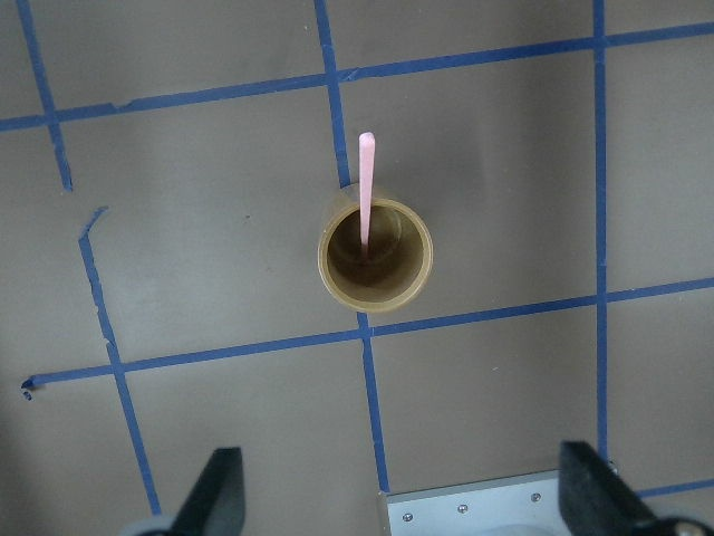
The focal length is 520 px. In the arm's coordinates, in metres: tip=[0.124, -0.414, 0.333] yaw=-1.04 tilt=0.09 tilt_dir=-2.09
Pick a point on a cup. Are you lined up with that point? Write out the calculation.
Cup: pixel (385, 281)
Spot straight below the gripper: (356, 267)
Offset right in the picture ≈ 0.022 m
Offset up in the picture ≈ -0.005 m
Picture right, in the arm's axes = (cos(yaw), sin(yaw)) = (cos(-1.04), sin(-1.04)) = (0.506, -0.862)
Picture up, in the arm's axes = (-sin(yaw), cos(yaw)) = (0.862, 0.506)
Move = offset right * picture right + offset up * picture up = 0.022 * (0.506, -0.862) + (-0.005) * (0.862, 0.506) = (0.007, -0.021) m
New position = tip + move = (0.124, -0.414) + (0.007, -0.021) = (0.131, -0.435) m
Distance to move = sqrt(0.007^2 + (-0.021)^2) = 0.022 m
Lined up (within 0.02 m)? 0.022 >= 0.02, so no
